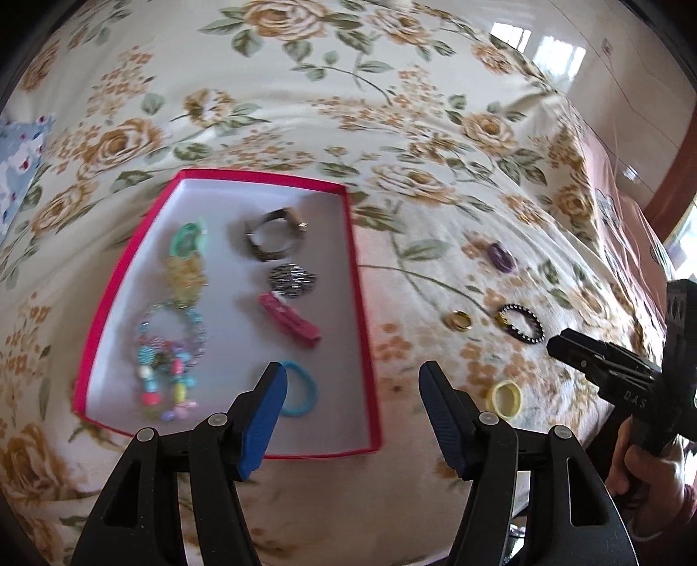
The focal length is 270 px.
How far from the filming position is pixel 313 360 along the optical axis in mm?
204

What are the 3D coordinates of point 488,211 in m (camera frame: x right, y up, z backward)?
(0.236, 0.146, -0.411)

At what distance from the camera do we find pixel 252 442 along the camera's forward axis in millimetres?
70

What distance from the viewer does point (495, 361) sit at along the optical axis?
0.233 meters

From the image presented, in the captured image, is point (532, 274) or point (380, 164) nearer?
point (532, 274)

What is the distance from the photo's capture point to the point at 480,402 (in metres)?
0.203

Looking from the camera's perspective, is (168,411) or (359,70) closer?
(168,411)

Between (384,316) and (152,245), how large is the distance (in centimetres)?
24.7

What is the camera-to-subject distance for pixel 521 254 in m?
0.360

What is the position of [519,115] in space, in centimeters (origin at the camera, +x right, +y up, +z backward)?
(49.1, 53.1, -54.9)

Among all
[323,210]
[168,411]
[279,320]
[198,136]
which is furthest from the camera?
[198,136]

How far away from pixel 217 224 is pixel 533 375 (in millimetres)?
372

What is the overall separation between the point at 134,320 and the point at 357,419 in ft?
0.660

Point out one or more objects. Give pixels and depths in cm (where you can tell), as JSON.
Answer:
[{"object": "blue hair tie", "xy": [301, 394]}, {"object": "red box", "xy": [362, 331], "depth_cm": 21.7}, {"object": "black-and-white patterned disc", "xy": [293, 279], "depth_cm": 23.8}, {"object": "dark bangle", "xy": [275, 235]}, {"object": "yellow hair tie", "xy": [505, 399]}, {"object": "multicoloured bead bracelet", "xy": [168, 348]}]

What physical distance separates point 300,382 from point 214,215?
0.207m

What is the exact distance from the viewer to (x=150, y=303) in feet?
0.617

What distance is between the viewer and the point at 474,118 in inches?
21.77

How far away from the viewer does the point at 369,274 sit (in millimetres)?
274
